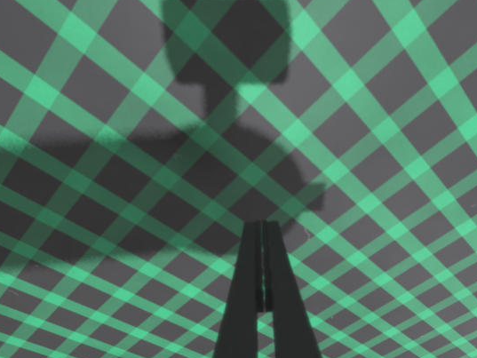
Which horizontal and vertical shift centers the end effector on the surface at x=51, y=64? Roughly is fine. 3 inches to the left, 3 inches up
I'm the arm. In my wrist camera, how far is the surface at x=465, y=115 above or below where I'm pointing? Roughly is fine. 2 inches up
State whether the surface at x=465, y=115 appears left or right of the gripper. right
